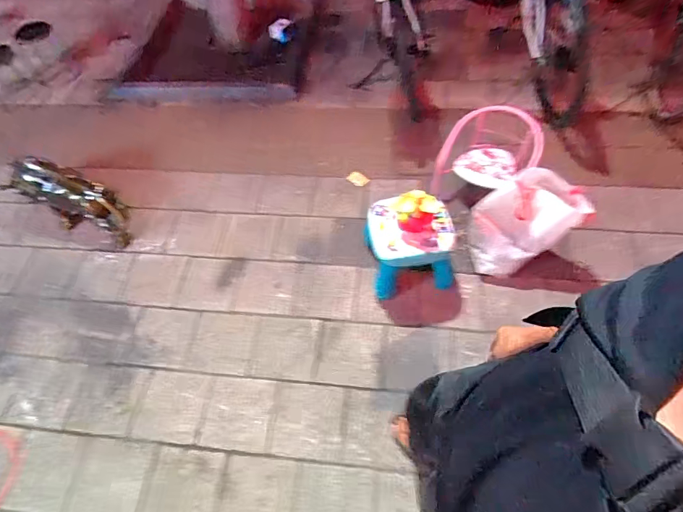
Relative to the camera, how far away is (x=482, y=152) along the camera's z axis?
1.740 metres

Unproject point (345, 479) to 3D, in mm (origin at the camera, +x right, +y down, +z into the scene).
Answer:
(13, 706, 1284)

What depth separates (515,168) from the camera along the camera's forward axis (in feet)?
5.722

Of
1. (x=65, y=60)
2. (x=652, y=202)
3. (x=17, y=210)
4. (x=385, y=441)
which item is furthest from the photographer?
(x=65, y=60)

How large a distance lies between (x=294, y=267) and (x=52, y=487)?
1.094 m

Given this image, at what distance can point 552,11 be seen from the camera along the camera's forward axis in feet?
5.696

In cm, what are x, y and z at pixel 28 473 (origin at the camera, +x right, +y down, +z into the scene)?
(-104.1, 72.3, 135.1)

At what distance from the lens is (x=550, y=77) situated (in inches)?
74.77

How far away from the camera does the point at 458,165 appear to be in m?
1.643

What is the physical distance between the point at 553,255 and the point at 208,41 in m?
2.104

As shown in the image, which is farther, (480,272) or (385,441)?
(480,272)

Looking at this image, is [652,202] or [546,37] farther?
[546,37]

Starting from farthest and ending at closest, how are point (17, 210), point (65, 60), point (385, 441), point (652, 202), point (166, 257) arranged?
point (65, 60) → point (17, 210) → point (166, 257) → point (652, 202) → point (385, 441)

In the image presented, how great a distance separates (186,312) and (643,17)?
235.5cm

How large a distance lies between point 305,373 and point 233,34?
6.216 ft

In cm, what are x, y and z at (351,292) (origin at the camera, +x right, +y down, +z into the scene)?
(4.2, 14.5, 161.2)

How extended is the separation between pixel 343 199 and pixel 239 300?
697 millimetres

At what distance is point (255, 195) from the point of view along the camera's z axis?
186.6cm

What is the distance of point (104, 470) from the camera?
1.347 m

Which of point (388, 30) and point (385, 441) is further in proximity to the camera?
point (388, 30)

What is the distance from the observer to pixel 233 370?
58.50 inches

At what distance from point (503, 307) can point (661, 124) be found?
1.104m

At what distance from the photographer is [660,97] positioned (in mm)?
1728
